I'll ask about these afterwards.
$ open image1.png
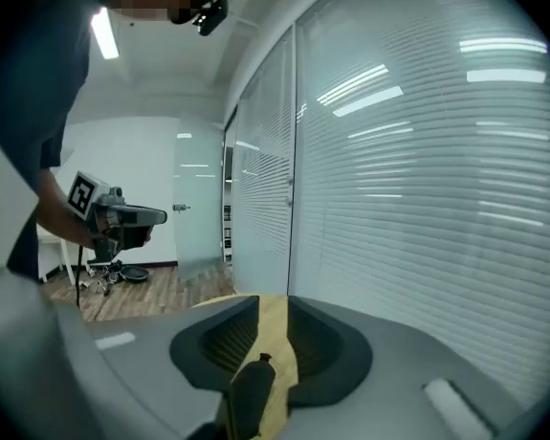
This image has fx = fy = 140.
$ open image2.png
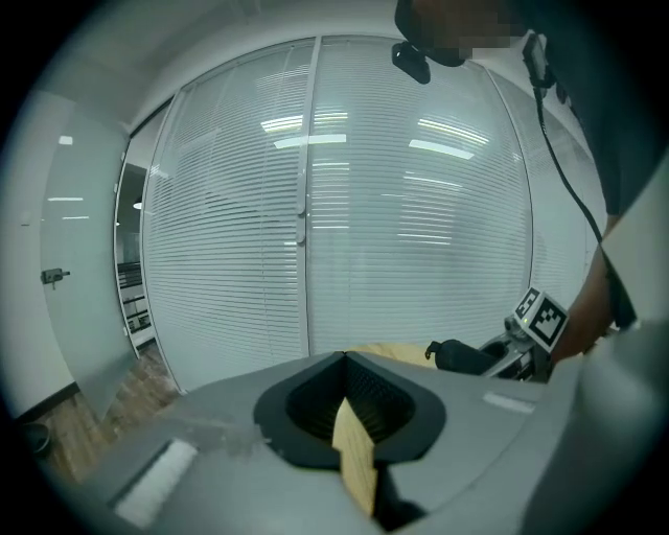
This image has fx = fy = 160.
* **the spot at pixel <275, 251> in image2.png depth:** 52.0 cm
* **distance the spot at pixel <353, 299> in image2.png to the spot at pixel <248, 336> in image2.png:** 46.1 cm
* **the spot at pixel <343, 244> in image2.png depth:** 51.2 cm
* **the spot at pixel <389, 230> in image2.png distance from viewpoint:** 49.9 cm
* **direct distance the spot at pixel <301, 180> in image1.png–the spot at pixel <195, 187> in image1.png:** 170.2 cm
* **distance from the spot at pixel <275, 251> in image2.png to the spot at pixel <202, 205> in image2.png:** 37.8 cm
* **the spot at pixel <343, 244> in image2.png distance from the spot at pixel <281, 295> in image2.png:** 28.1 cm
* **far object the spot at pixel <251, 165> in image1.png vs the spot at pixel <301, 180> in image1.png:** the spot at pixel <251, 165> in image1.png
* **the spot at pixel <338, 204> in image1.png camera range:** 42.7 cm
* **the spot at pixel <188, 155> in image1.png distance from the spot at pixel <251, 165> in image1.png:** 124.3 cm
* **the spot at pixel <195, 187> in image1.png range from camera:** 177.6 cm
